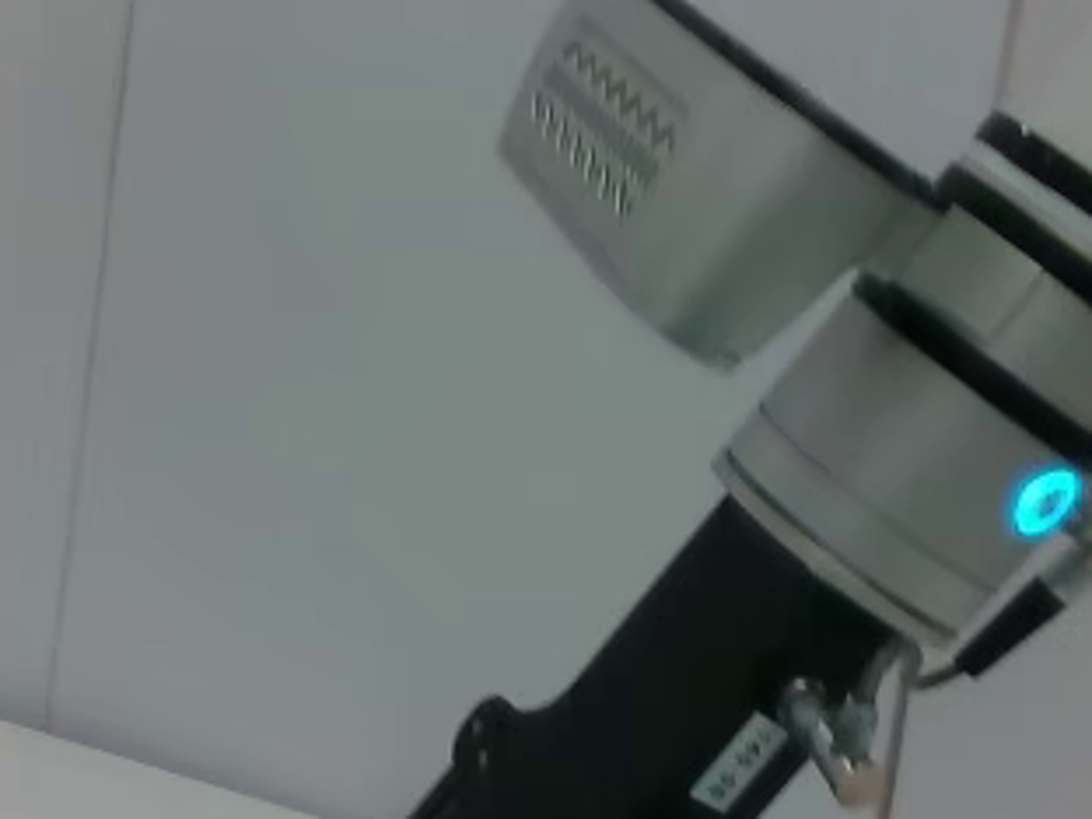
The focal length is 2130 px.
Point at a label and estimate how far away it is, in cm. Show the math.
Position in the image: (761, 740)
Opposite edges: (704, 803), (775, 721)
Span in pixels = sqrt((775 - 704)^2 + (803 - 721)^2) = 108 px
Physical span: about 2.4 cm
Depth = focal length * physical span / span in pixels = 2130 * 2.4 / 108 = 47.3 cm
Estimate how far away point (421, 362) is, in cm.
89.4
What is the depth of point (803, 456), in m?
0.44
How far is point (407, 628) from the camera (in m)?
0.90
